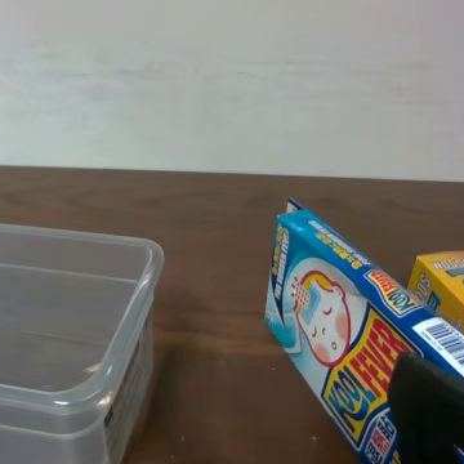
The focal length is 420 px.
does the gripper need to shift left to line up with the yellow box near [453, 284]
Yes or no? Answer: No
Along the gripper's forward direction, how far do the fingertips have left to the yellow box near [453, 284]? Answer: About 7.2 inches, forward only.
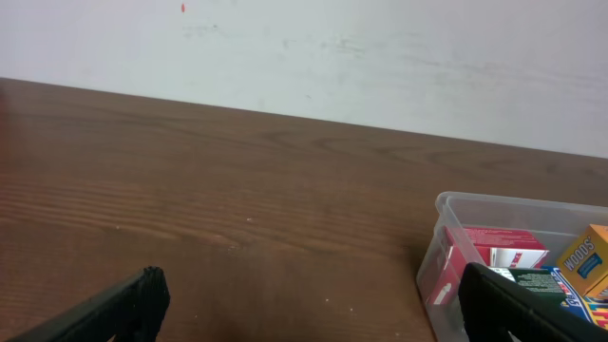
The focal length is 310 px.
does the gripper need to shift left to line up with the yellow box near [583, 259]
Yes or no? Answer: No
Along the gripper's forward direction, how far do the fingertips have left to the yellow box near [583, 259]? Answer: About 5.9 inches, forward only.
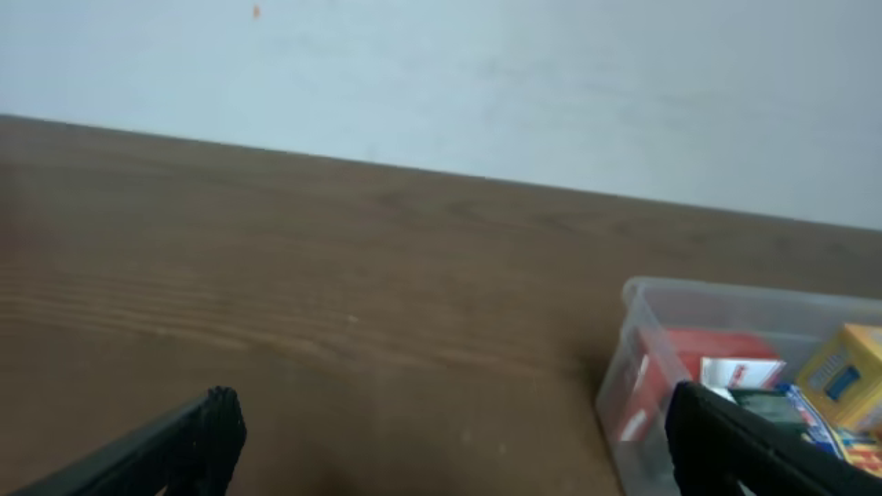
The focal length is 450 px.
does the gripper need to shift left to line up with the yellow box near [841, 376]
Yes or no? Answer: No
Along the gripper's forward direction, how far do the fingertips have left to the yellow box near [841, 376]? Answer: About 5.8 inches, forward only.
